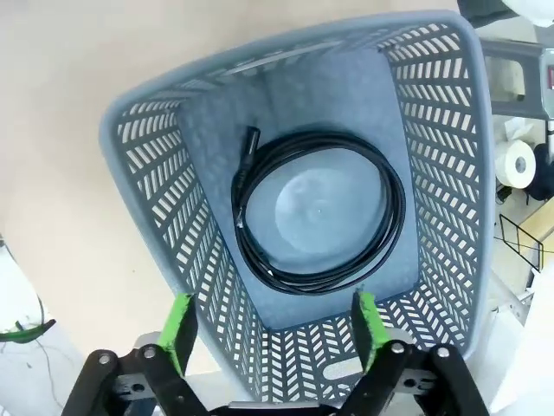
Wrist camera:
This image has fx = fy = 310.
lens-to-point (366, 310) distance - 5 inches.
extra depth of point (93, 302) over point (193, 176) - 3 inches.
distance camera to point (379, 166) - 11 inches.
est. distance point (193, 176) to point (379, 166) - 7 inches.
